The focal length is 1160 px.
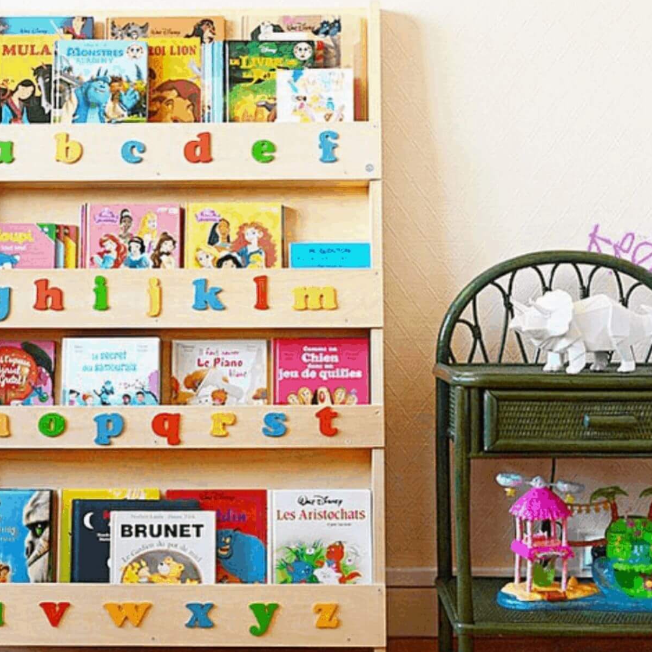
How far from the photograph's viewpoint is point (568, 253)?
8.01 feet

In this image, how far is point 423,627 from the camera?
257 cm

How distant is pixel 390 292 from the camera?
8.43ft

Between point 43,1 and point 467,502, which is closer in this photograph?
point 467,502

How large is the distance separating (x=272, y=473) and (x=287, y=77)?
2.75 feet

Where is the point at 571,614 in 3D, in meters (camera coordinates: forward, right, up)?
(2.12, 0.45, -0.52)

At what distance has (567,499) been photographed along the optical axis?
2.26 meters

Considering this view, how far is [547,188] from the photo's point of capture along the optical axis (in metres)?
2.55

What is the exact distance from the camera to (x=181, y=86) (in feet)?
8.09

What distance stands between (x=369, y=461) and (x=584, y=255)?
0.63 meters

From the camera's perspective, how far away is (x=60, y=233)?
247cm

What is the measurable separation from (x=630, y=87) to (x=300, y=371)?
96 cm

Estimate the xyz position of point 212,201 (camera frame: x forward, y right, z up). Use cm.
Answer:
(254, -25, 27)

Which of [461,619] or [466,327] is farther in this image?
[466,327]

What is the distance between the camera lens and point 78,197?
8.38 feet

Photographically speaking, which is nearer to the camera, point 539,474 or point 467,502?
point 467,502

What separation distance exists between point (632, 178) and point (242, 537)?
1.14 m

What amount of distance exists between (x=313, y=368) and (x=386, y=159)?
506mm

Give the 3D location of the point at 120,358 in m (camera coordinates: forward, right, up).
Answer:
(2.42, -0.42, -0.07)

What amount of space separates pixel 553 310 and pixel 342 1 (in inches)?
35.4

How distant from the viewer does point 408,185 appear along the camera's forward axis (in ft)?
8.41
